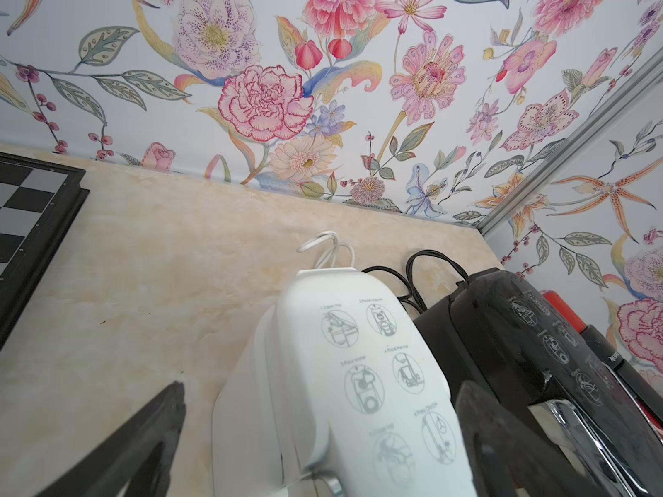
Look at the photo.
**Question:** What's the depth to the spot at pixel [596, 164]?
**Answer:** 698 mm

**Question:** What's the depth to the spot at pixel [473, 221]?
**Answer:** 907 mm

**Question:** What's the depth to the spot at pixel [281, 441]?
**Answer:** 148 mm

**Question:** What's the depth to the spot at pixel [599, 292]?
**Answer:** 678 mm

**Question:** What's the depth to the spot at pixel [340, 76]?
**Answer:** 473 mm

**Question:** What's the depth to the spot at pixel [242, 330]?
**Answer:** 380 mm

